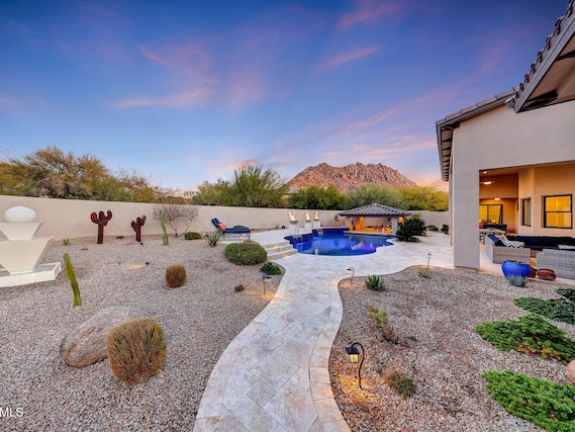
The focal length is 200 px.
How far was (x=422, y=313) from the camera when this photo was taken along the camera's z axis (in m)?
3.99

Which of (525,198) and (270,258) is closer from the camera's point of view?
(270,258)

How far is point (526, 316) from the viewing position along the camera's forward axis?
3767 millimetres

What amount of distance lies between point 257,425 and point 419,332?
9.21ft

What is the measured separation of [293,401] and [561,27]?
5.41 metres

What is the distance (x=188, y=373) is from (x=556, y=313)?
608 centimetres

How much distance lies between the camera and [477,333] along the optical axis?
3.39 metres

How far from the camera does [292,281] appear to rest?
213 inches

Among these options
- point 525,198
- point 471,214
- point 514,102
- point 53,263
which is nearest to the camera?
point 514,102

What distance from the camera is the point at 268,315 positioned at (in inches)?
146

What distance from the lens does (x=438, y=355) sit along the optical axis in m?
2.84

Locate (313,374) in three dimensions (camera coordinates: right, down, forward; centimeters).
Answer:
(28, 184, 239)

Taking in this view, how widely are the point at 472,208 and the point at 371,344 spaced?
5674 millimetres

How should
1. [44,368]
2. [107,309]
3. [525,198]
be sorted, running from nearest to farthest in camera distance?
[44,368] < [107,309] < [525,198]

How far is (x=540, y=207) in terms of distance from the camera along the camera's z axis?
28.7 feet

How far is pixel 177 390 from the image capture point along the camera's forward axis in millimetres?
2126

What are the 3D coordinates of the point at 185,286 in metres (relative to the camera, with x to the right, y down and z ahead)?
(-2.57, 1.76, 4.85)

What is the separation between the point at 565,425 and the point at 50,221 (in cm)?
1458

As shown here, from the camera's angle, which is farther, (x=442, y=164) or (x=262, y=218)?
(x=262, y=218)

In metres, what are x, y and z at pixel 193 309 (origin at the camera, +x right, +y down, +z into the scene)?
(-1.88, 1.83, 3.86)

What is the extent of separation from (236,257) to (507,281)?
734 cm

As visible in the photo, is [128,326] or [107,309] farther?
[107,309]

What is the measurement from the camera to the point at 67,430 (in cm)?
163
